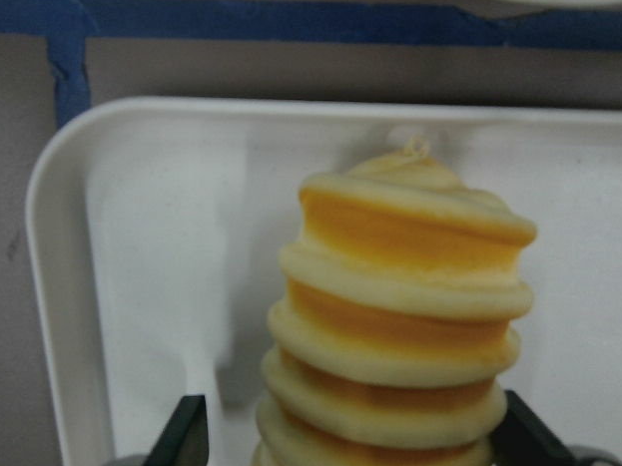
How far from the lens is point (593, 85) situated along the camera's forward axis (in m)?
0.127

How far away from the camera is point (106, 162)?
0.129 m

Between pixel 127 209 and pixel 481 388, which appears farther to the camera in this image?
pixel 127 209

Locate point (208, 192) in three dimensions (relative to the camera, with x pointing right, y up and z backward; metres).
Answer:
(-0.029, 0.012, -0.132)

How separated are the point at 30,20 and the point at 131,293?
7.9 centimetres

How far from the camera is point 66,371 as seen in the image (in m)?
0.138

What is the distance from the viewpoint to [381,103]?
128mm

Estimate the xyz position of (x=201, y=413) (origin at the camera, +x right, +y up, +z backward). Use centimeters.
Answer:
(-3.3, -5.4, -13.8)

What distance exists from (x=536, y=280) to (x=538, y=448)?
4.9cm

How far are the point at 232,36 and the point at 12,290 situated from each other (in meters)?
0.102

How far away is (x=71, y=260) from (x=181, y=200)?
3.7cm

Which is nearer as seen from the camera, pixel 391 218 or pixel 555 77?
pixel 391 218

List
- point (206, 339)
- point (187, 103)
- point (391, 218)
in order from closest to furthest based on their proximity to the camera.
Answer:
point (391, 218) → point (187, 103) → point (206, 339)

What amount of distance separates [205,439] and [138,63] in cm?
11.1

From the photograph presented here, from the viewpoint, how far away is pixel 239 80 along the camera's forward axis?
0.413ft

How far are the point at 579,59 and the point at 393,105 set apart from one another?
0.051m

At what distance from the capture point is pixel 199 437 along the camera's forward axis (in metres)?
0.136

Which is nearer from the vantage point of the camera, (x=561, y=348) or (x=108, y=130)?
(x=108, y=130)

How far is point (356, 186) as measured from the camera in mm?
100

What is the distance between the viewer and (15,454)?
0.160 meters

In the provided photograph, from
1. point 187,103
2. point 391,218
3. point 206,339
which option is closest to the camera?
point 391,218

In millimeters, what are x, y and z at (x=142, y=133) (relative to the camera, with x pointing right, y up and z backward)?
(-46, 27, -126)

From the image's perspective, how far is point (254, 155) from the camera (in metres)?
0.129
